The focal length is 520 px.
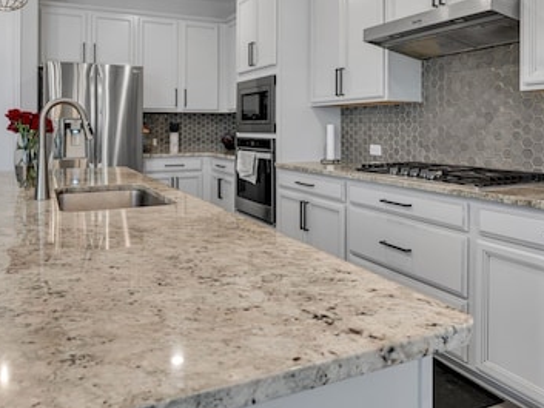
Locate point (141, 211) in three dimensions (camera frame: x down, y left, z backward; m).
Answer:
(0.02, 0.39, -1.53)

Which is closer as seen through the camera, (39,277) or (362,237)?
(39,277)

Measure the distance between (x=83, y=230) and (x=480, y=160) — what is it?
236 cm

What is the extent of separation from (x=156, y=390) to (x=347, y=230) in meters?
2.70

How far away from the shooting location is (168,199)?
1.84 metres

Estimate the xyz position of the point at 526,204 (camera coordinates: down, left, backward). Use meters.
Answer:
(0.00, -0.94, -1.97)

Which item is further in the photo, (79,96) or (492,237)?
(79,96)

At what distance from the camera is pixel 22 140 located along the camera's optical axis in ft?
7.53

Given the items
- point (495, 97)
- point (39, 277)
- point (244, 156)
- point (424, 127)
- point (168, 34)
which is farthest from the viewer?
point (168, 34)

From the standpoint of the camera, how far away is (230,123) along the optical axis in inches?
228

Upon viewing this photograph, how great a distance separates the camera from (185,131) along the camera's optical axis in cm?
561

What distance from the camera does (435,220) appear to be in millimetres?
2442

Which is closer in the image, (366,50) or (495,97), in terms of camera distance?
(495,97)

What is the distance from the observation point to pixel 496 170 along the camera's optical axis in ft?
9.30

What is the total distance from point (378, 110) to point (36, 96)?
2835 millimetres

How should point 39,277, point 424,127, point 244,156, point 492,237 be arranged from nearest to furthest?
1. point 39,277
2. point 492,237
3. point 424,127
4. point 244,156

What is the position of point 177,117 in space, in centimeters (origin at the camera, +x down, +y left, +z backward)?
(-92, 101, -554)

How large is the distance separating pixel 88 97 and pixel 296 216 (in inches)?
85.6

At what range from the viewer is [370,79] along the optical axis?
334 cm

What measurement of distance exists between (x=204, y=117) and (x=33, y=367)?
529 centimetres

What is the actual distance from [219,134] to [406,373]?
205 inches

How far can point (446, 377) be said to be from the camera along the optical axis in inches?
97.5

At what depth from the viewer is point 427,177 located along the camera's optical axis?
2.61 meters
